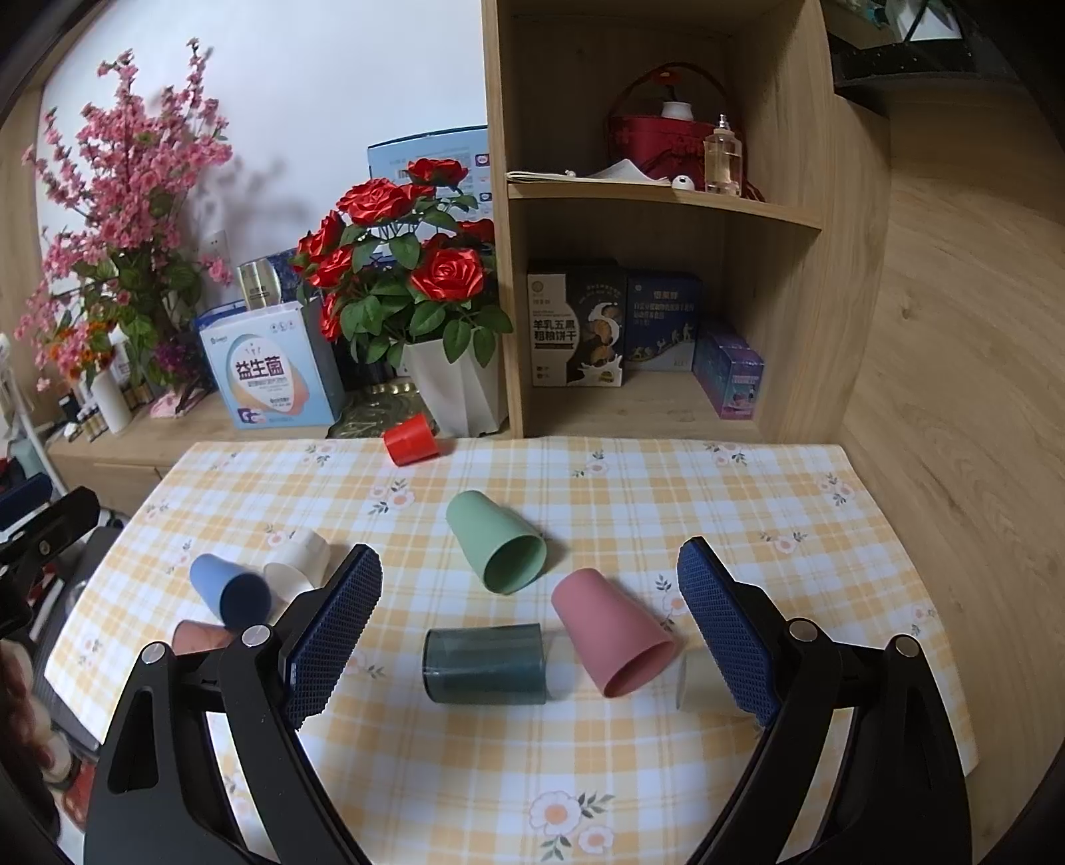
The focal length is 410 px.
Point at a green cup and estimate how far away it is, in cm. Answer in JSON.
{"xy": [500, 571], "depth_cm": 40.0}
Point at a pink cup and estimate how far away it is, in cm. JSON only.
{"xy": [619, 641], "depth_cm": 27.1}
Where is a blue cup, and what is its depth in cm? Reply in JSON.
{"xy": [238, 596], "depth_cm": 33.0}
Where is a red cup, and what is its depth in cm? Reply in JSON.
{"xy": [408, 442], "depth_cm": 54.5}
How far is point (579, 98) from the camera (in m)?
0.554
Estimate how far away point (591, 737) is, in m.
0.263
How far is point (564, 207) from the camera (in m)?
0.705
